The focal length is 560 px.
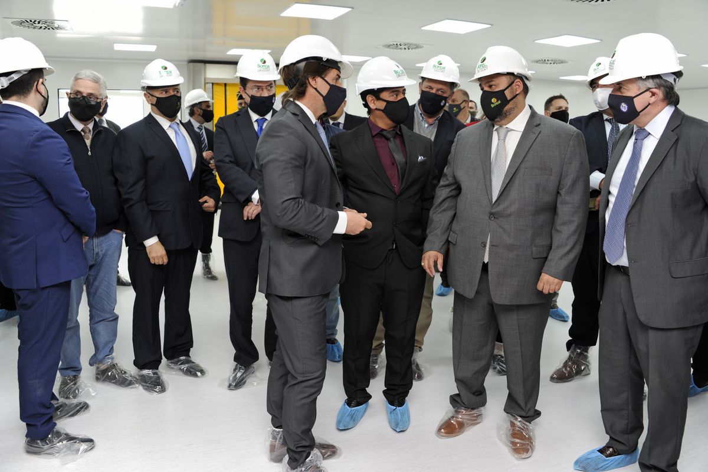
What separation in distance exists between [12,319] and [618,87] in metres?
4.71

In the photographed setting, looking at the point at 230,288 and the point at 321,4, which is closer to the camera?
the point at 230,288

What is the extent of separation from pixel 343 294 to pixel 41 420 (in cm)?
152

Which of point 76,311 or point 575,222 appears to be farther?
point 76,311

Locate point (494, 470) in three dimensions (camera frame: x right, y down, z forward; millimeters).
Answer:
(633, 1058, 2549)

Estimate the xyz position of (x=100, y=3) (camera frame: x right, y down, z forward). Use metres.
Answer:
(-3.25, -2.98, 7.22)

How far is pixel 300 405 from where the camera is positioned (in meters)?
2.37

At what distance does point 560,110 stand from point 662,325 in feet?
7.84

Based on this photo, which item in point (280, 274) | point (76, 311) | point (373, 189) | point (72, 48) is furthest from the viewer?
point (72, 48)

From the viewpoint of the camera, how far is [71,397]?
320 centimetres

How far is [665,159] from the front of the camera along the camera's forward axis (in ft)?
7.25

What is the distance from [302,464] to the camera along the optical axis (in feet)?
8.02

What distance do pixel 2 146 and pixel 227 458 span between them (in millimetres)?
1695

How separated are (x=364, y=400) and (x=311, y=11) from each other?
20.2 ft

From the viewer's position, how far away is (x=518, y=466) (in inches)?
101

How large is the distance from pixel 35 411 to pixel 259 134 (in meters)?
1.87

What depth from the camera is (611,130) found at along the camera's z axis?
10.9ft

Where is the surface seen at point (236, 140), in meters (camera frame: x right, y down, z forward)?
(-0.70, -0.56, 3.34)

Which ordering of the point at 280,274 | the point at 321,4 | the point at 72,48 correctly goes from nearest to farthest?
1. the point at 280,274
2. the point at 321,4
3. the point at 72,48

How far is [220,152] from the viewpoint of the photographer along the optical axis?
3.36 m

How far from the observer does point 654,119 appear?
2.28 metres

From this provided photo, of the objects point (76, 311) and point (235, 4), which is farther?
point (235, 4)

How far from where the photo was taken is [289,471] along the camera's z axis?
8.07 ft
